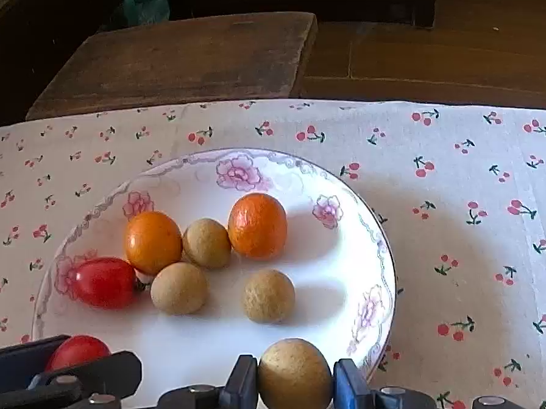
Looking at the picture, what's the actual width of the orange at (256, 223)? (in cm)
3.0
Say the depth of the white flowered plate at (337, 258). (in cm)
23.2
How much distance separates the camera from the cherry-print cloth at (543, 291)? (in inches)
8.5
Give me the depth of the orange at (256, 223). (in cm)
22.7
